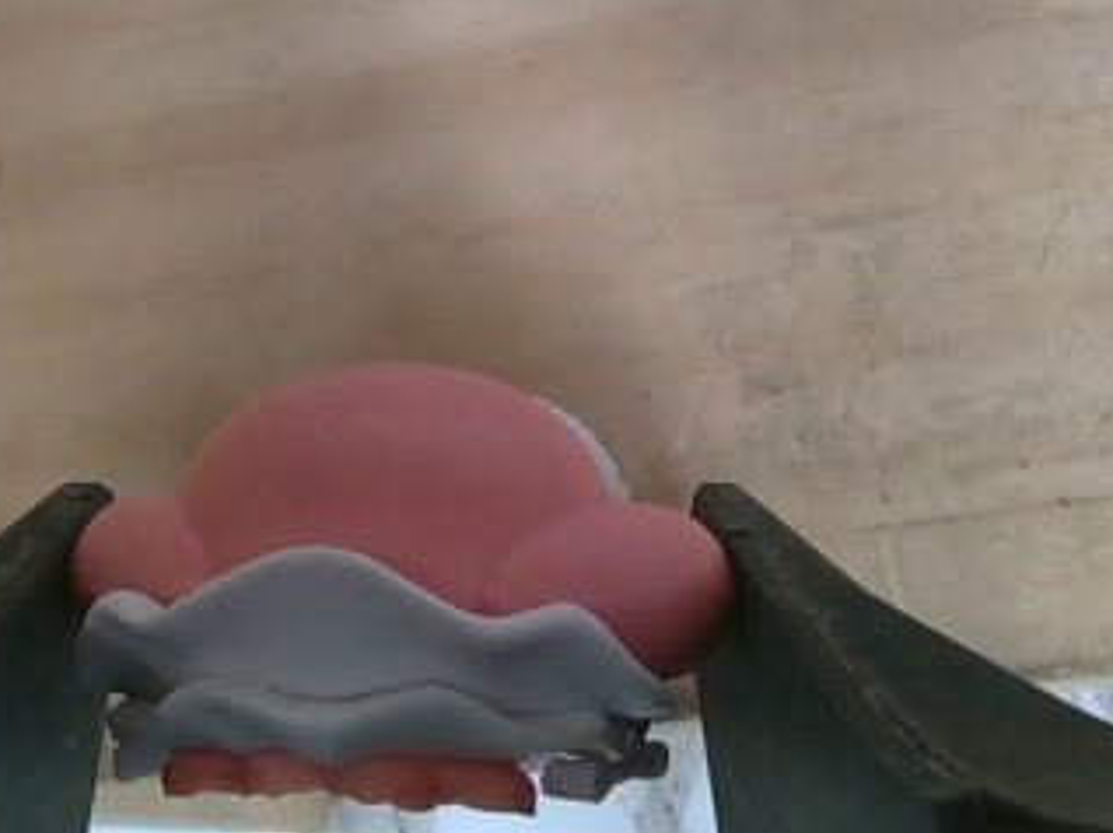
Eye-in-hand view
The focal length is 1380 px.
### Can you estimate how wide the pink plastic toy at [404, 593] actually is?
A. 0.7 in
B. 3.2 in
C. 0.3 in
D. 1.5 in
D.

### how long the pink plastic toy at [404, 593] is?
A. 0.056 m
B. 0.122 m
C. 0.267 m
A.

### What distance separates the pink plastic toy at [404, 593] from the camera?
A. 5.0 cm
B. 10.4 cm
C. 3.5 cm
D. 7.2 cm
B.

